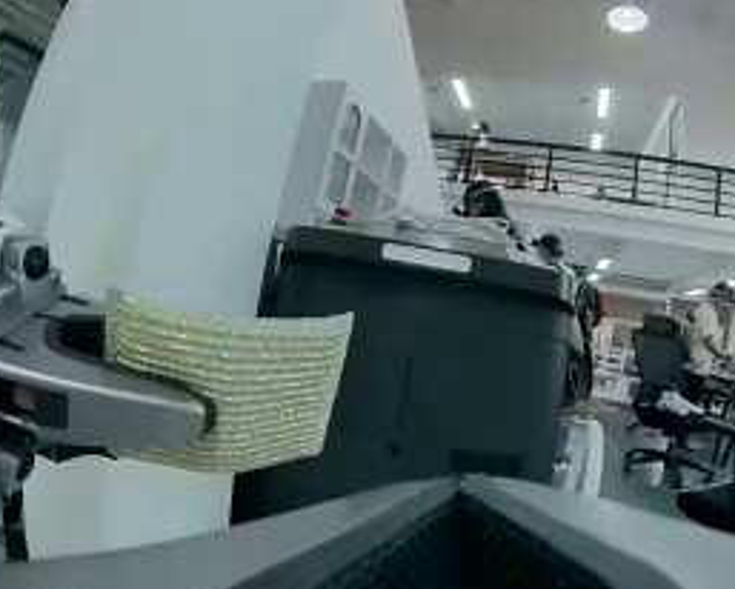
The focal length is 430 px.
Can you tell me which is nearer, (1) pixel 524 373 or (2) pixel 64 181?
(2) pixel 64 181

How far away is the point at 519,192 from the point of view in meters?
5.388

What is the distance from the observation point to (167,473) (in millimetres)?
540

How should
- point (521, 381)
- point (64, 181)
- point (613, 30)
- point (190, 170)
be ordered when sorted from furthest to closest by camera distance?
point (613, 30), point (521, 381), point (190, 170), point (64, 181)

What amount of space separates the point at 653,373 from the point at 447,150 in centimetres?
434.5

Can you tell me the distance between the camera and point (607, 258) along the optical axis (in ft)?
16.957

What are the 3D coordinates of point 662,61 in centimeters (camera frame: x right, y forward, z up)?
(372.6, 430.4, 307.2)

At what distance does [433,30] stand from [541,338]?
243.70 inches

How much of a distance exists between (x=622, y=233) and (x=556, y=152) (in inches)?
57.03

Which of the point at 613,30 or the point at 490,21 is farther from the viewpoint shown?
the point at 490,21

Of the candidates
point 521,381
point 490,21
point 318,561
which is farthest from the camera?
point 490,21

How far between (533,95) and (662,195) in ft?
7.358

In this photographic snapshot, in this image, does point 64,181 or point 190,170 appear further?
point 190,170

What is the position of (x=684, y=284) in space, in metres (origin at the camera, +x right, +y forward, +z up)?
(4.259, 4.839, 0.091)

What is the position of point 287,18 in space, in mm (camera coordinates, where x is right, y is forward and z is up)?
(-134, 583, 406)

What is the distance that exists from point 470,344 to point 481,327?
3.1 centimetres

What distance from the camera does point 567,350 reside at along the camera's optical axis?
0.667 metres

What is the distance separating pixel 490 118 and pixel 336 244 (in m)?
5.924

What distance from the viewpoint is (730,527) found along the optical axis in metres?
0.876

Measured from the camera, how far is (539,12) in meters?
4.762

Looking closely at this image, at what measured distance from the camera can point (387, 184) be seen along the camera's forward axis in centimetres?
250.4

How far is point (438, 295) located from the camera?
2.085 feet

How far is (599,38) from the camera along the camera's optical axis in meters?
4.512
